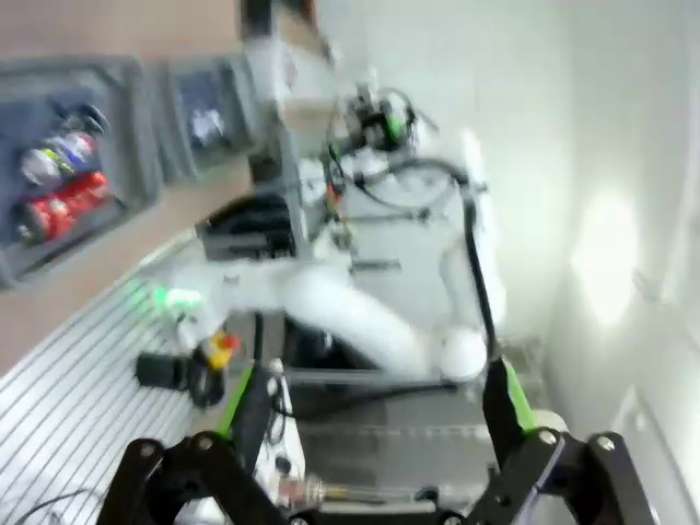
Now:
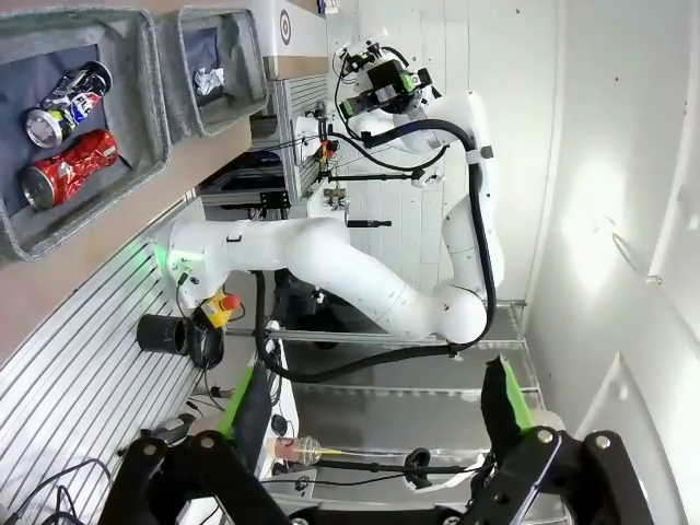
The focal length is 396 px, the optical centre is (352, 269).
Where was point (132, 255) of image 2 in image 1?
[131, 293]
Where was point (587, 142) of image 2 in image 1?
[594, 174]
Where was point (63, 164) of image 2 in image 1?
[57, 201]
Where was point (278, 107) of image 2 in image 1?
[282, 151]
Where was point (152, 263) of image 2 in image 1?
[150, 301]
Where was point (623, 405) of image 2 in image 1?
[641, 436]
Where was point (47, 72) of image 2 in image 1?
[42, 113]
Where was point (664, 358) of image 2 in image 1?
[678, 386]
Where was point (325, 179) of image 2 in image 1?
[331, 222]
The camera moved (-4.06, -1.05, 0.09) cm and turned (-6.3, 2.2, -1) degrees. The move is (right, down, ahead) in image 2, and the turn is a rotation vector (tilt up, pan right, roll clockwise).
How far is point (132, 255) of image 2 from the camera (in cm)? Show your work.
In image 1: (131, 293)
Lens distortion: too large to triangulate
Estimated depth ≈ 71.1 cm
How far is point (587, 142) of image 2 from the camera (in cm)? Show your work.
In image 1: (594, 174)
Lens distortion: too large to triangulate
Estimated depth ≈ 266.2 cm
